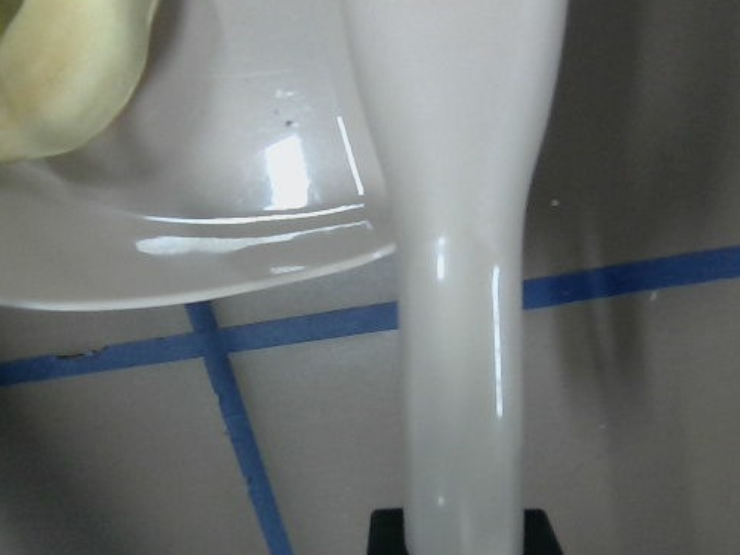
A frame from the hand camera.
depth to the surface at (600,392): 23 centimeters
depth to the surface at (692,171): 20 centimeters
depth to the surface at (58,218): 24 centimeters
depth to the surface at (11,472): 30 centimeters
